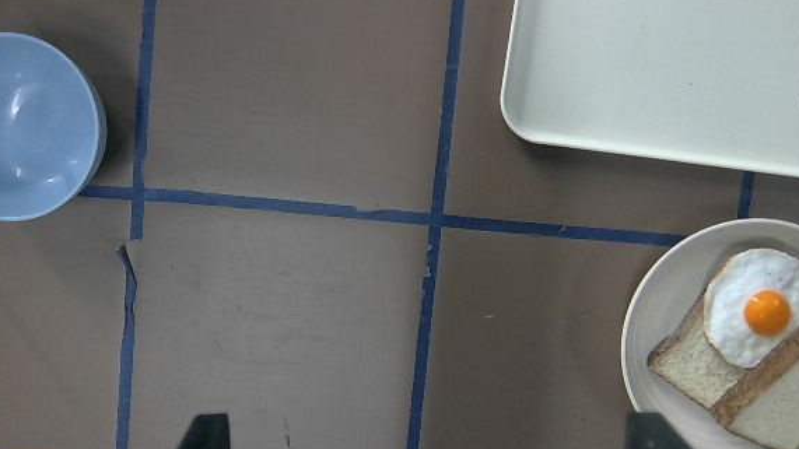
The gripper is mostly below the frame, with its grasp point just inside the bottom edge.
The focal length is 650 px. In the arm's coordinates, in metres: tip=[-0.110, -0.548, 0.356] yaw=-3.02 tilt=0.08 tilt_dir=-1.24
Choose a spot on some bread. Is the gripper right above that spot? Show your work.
Bread: pixel (683, 358)
Going straight down, the gripper lands at: (399, 252)
Gap right in the image ≈ 0.216 m
Gap up in the image ≈ -0.085 m
Image right, in the arm's axes = (cos(yaw), sin(yaw)) = (cos(-3.02), sin(-3.02)) = (-0.993, -0.121)
Image up, in the arm's axes = (-sin(yaw), cos(yaw)) = (0.121, -0.993)
Move = gap right * image right + gap up * image up = 0.216 * (-0.993, -0.121) + (-0.085) * (0.121, -0.993) = (-0.225, 0.058) m
Target = tip + move = (-0.110, -0.548) + (-0.225, 0.058) = (-0.335, -0.490) m
Distance to move = sqrt((-0.225)^2 + 0.058^2) = 0.232 m
Lined up (within 0.02 m)? 0.232 >= 0.02, so no
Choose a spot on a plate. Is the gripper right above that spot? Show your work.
Plate: pixel (680, 274)
Going straight down, the gripper lands at: (399, 252)
Gap right in the image ≈ 0.220 m
Gap up in the image ≈ -0.022 m
Image right, in the arm's axes = (cos(yaw), sin(yaw)) = (cos(-3.02), sin(-3.02)) = (-0.993, -0.121)
Image up, in the arm's axes = (-sin(yaw), cos(yaw)) = (0.121, -0.993)
Move = gap right * image right + gap up * image up = 0.220 * (-0.993, -0.121) + (-0.022) * (0.121, -0.993) = (-0.221, -0.005) m
Target = tip + move = (-0.110, -0.548) + (-0.221, -0.005) = (-0.331, -0.553) m
Distance to move = sqrt((-0.221)^2 + (-0.005)^2) = 0.221 m
Lined up (within 0.02 m)? 0.221 >= 0.02, so no
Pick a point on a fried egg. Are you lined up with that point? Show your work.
Fried egg: pixel (761, 298)
Going straight down, the gripper lands at: (399, 252)
Gap right in the image ≈ 0.269 m
Gap up in the image ≈ -0.037 m
Image right, in the arm's axes = (cos(yaw), sin(yaw)) = (cos(-3.02), sin(-3.02)) = (-0.993, -0.121)
Image up, in the arm's axes = (-sin(yaw), cos(yaw)) = (0.121, -0.993)
Move = gap right * image right + gap up * image up = 0.269 * (-0.993, -0.121) + (-0.037) * (0.121, -0.993) = (-0.272, 0.004) m
Target = tip + move = (-0.110, -0.548) + (-0.272, 0.004) = (-0.382, -0.544) m
Distance to move = sqrt((-0.272)^2 + 0.004^2) = 0.272 m
Lined up (within 0.02 m)? 0.272 >= 0.02, so no
